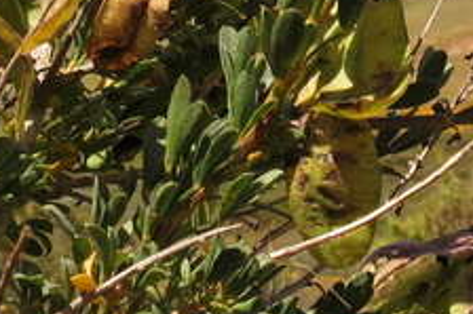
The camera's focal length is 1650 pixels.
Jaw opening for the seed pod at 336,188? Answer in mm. 22 mm
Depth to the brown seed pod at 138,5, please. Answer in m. 0.396 m
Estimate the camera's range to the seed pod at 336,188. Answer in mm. 409 mm
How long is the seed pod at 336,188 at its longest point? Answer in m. 0.037 m
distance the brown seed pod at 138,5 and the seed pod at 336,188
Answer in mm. 67 mm
